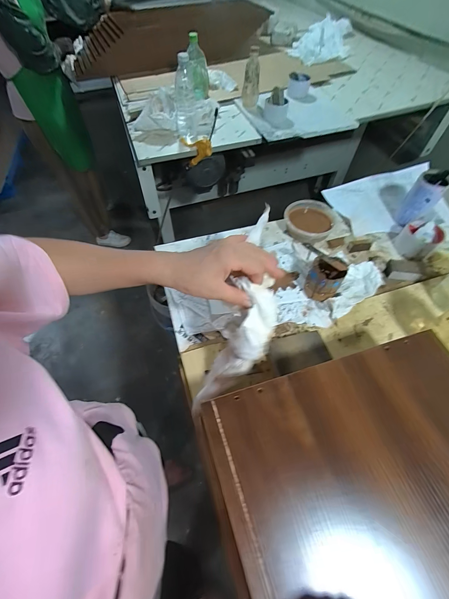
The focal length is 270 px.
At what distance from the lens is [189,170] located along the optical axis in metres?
1.01

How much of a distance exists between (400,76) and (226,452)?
161.1 cm

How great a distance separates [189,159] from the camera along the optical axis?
918 millimetres

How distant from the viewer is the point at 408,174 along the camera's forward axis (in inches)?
31.61

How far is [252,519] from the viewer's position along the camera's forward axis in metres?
0.29

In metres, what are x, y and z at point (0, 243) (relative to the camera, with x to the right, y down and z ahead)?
(-0.242, -0.061, 0.280)

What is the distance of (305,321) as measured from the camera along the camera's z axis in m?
0.55

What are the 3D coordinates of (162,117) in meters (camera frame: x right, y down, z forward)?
(-0.209, -0.601, 0.886)

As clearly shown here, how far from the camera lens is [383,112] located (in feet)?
3.48

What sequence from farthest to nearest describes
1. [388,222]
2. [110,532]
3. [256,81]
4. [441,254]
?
[256,81]
[388,222]
[441,254]
[110,532]

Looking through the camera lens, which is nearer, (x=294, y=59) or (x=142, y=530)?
(x=142, y=530)

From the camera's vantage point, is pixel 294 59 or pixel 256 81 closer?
pixel 256 81

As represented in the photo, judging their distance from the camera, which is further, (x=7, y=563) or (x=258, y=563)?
(x=258, y=563)

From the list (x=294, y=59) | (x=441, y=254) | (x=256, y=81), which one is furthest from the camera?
(x=294, y=59)

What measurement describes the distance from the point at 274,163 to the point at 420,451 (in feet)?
5.02

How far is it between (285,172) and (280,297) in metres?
1.29

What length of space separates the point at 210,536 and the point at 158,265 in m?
1.15

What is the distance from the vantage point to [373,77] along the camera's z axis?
47.92 inches

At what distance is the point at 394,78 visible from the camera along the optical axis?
1193mm

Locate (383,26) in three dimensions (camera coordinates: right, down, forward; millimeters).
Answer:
(833, -1447, 1490)

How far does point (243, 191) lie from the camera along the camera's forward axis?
61.87 inches

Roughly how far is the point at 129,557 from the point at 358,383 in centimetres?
33.8

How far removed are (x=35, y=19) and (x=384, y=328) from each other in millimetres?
1605
